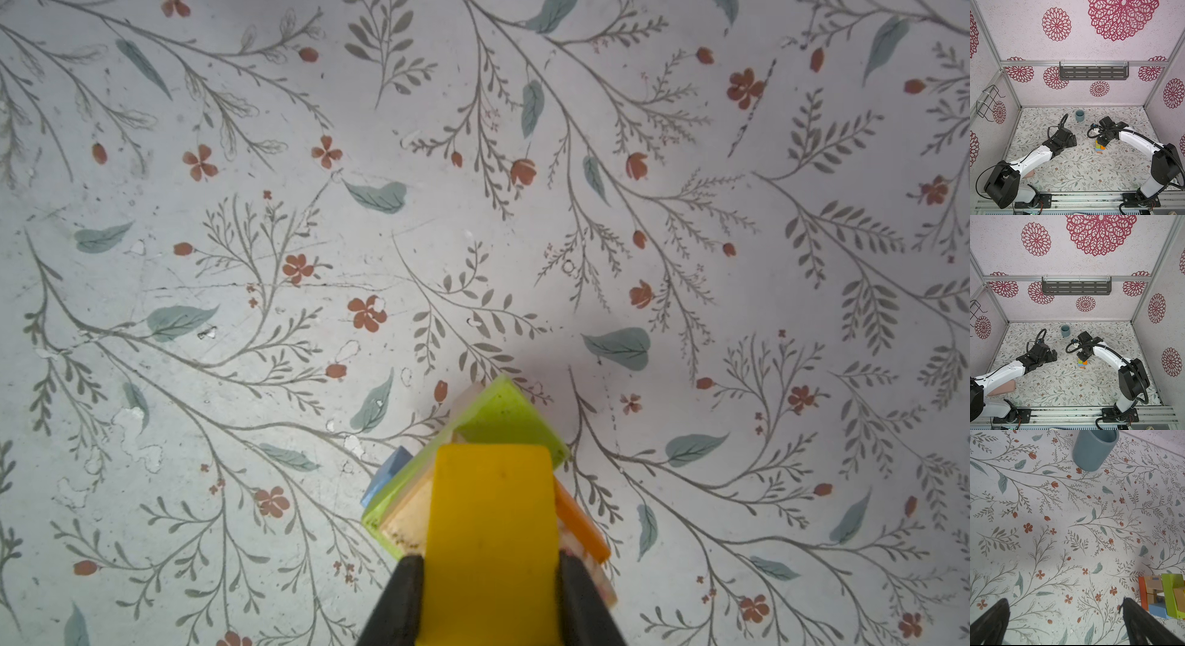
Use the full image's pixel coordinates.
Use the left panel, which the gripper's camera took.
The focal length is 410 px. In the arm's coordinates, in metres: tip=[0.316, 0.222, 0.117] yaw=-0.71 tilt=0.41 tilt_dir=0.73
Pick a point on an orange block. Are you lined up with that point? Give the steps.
Orange block: at (584, 524)
Where the gripper would land: (486, 580)
Error right in the picture ≈ 0.032 m
Error up in the picture ≈ -0.003 m
Picture right, in the arm's axes = (cos(yaw), sin(yaw)) = (cos(-0.71), sin(-0.71)) = (0.758, -0.652)
Picture up, in the arm's axes = (-sin(yaw), cos(yaw)) = (0.652, 0.758)
Move = error right × picture right + error up × picture up = 0.032 × (0.758, -0.652) + (-0.003) × (0.652, 0.758) = (0.022, -0.023) m
Target = tip + move = (0.316, 0.222) + (0.022, -0.023) = (0.338, 0.199) m
Length of the move = √(0.022² + (-0.023)²) = 0.032 m
Lined up (within 0.02 m)? 0.032 ≥ 0.02, so no
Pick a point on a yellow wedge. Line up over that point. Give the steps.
Yellow wedge: at (489, 548)
Where the gripper would land: (486, 580)
Error right in the picture ≈ 0.000 m
Error up in the picture ≈ 0.009 m
Picture right, in the arm's axes = (cos(yaw), sin(yaw)) = (cos(-0.71), sin(-0.71)) = (0.758, -0.652)
Picture up, in the arm's axes = (-sin(yaw), cos(yaw)) = (0.652, 0.758)
Move = error right × picture right + error up × picture up = 0.000 × (0.758, -0.652) + 0.009 × (0.652, 0.758) = (0.006, 0.007) m
Target = tip + move = (0.316, 0.222) + (0.006, 0.007) = (0.322, 0.229) m
Length of the move = √(0.006² + 0.007²) = 0.009 m
Lined up to begin with (within 0.02 m)? 0.009 < 0.02, so yes
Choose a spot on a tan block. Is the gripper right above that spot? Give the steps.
Tan block: at (409, 518)
Where the gripper would land: (486, 580)
Error right in the picture ≈ -0.020 m
Error up in the picture ≈ 0.008 m
Picture right, in the arm's axes = (cos(yaw), sin(yaw)) = (cos(-0.71), sin(-0.71)) = (0.758, -0.652)
Picture up, in the arm's axes = (-sin(yaw), cos(yaw)) = (0.652, 0.758)
Move = error right × picture right + error up × picture up = -0.020 × (0.758, -0.652) + 0.008 × (0.652, 0.758) = (-0.010, 0.019) m
Target = tip + move = (0.316, 0.222) + (-0.010, 0.019) = (0.306, 0.241) m
Length of the move = √((-0.010)² + 0.019²) = 0.021 m
Lined up (within 0.02 m)? 0.021 ≥ 0.02, so no
